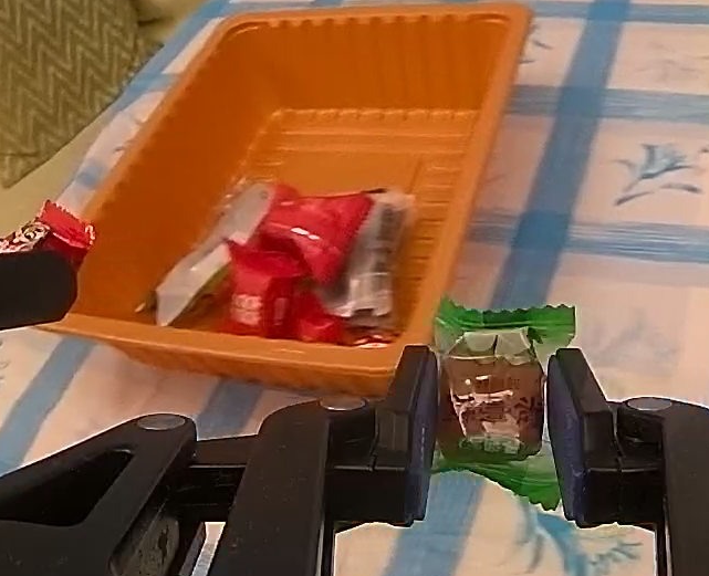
When you look at this photo, can you tell me which of the two, the surface at 38,487 or the surface at 33,150, is positioned farther away from the camera that took it?
The surface at 33,150.

When you look at this photo, can you tell me which of the two, the surface at 117,16 or the surface at 706,240, is positioned farther away from the camera that took it?
The surface at 117,16.

When you look at this photo, can you tell me which of the two, the surface at 535,202 or the surface at 584,19, is positioned farther away from the camera that took it?
The surface at 584,19.

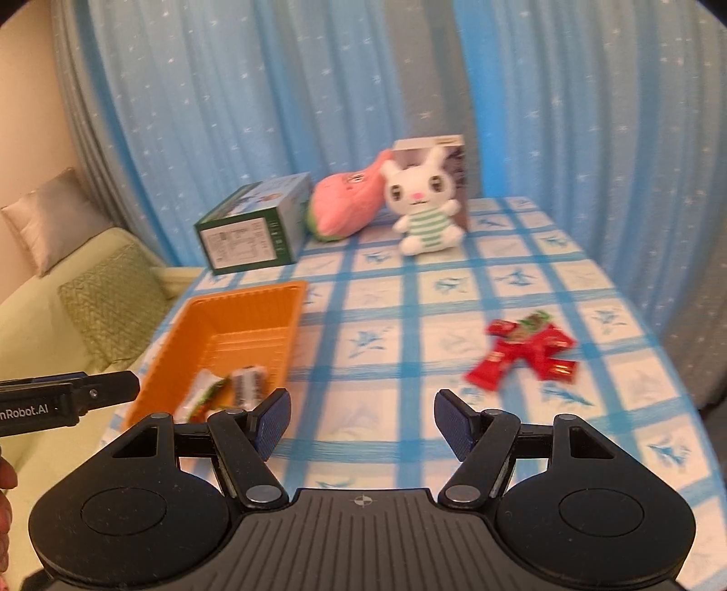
When you look at this photo, can you tell me which of the two, the surface at 599,239 or the surface at 145,192, is positioned farther away from the camera that took it?
The surface at 145,192.

When you look at this photo, can you tell me which of the two, the surface at 291,221 or the surface at 128,131, is positioned farther away from the camera that took it?
The surface at 128,131.

When you look at this photo, can you tell me which of the two, the surface at 198,344 or the surface at 337,92, is positioned farther away from the camera that took it?
The surface at 337,92.

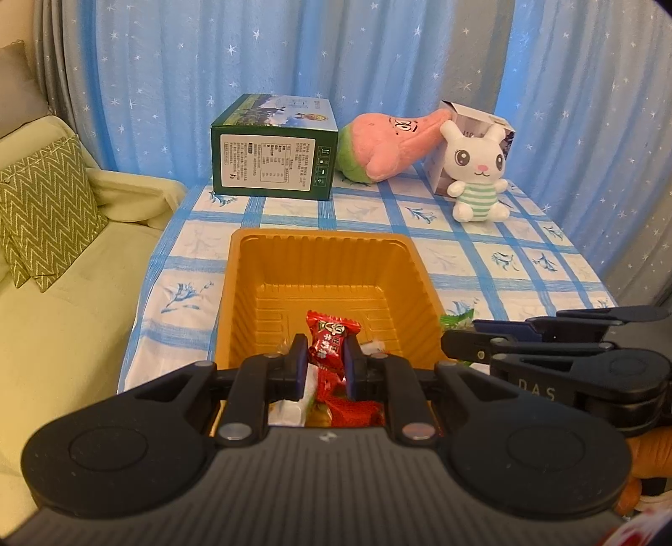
When you look at this photo, can you tell me which of the two, the surface at 439,101 or the surface at 356,273, is positioned farther away from the camera that took it?
The surface at 439,101.

When you look at this photo, can you tell me which of the two, the surface at 85,103 or the surface at 425,362, is positioned farther away from the camera that took it?
The surface at 85,103.

